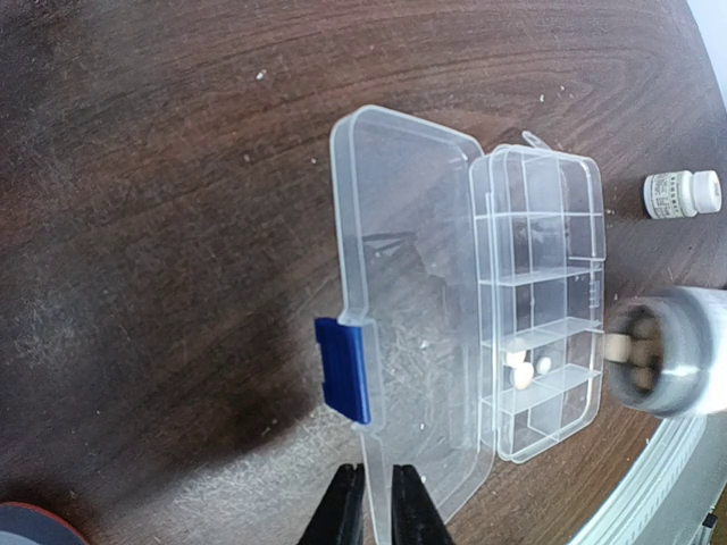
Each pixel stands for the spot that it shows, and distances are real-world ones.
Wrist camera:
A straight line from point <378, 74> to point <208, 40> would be 6.0 cm long.
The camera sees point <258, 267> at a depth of 11.1 cm.
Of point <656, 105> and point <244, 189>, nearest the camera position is point <244, 189>.
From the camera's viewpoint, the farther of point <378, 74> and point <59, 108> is point <378, 74>.
